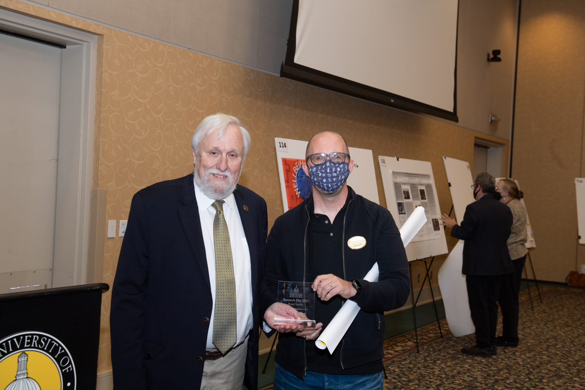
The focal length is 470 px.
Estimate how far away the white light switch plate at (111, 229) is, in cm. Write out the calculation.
Edges: (112, 220), (111, 238)
True size: about 12.2 cm
Apparent size = sqrt((112 - 111)^2 + (238 - 220)^2) = 18 px
Distance from the camera = focal length * true size / apparent size = 470 * 12.2 / 18 = 318.6 cm
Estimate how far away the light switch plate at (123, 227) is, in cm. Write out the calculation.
Edges: (123, 219), (122, 237)
True size: about 11.7 cm
Apparent size = sqrt((123 - 122)^2 + (237 - 219)^2) = 18 px
Distance from the camera = focal length * true size / apparent size = 470 * 11.7 / 18 = 305.5 cm
